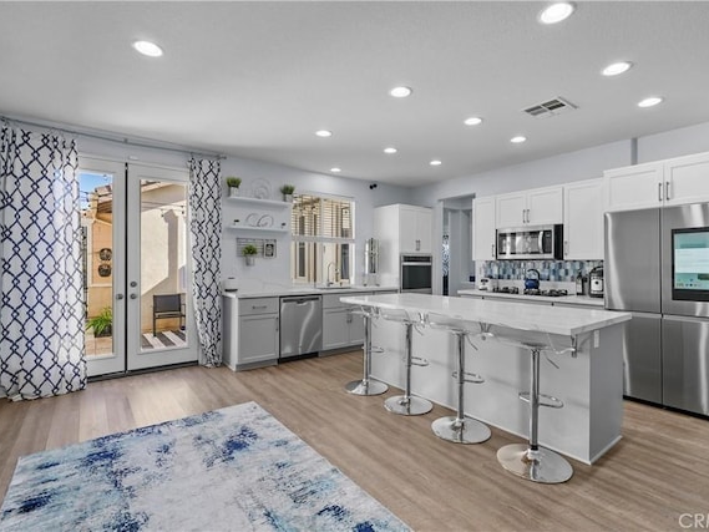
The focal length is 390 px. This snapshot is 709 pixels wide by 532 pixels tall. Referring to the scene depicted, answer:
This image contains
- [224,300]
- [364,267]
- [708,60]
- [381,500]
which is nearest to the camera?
[381,500]

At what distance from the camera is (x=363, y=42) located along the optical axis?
2.47 meters

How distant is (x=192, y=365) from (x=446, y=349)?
320cm

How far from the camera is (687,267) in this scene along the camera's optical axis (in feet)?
10.7

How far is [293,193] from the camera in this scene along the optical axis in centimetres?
574

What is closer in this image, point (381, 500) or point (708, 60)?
point (381, 500)

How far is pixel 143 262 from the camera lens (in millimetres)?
4589

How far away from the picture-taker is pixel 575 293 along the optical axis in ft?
15.7

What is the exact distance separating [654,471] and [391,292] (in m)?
4.15

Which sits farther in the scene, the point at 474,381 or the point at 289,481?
the point at 474,381

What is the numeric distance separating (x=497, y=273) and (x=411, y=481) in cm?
399

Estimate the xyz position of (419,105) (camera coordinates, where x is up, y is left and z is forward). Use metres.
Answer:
(1.43, -0.58, 3.44)

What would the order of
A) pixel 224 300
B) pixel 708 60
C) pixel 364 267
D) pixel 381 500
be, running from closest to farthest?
pixel 381 500, pixel 708 60, pixel 224 300, pixel 364 267

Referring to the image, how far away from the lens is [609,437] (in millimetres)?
2663

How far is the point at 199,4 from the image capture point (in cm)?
212

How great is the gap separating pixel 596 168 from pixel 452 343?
298 centimetres

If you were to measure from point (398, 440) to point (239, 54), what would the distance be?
2.91m

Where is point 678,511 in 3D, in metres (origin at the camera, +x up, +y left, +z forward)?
(-1.28, -1.69, 1.99)

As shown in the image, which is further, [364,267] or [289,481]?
[364,267]

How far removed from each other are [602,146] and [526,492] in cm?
407

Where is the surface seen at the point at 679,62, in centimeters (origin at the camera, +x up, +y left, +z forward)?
(141, -225, 265)

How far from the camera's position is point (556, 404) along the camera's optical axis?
253 centimetres

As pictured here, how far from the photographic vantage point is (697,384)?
320 cm
